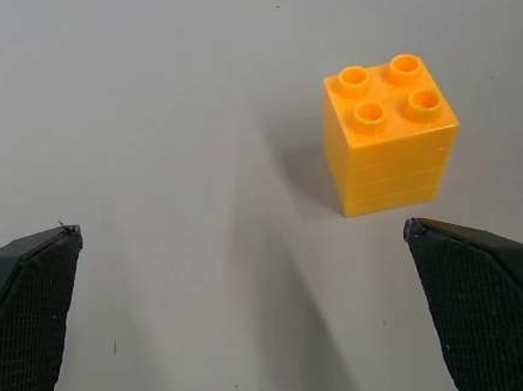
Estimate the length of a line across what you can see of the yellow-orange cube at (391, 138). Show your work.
Physical size ≈ 4.4 cm
Edges: (375, 66), (407, 205)
Size in pixels = √((407 − 375)² + (205 − 66)²) = 143 px
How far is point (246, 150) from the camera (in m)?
0.176
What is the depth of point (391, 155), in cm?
13.3
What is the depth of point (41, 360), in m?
0.076
